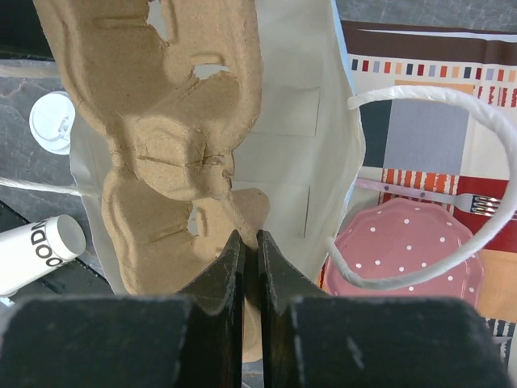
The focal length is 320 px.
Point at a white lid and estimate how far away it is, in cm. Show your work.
Pixel: (52, 113)
Edge pixels: (47, 151), (55, 91)
Size in the image = sqrt((55 - 47)^2 + (151 - 91)^2) = 61 px
Actual size: about 8.3 cm
Depth = focal length * actual size / size in the image = 320 * 8.3 / 61 = 43.5 cm
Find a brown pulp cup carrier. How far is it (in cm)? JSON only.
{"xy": [173, 125], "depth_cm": 12.4}
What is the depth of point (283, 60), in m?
0.413
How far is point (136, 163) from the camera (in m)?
0.153
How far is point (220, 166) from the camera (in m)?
0.126
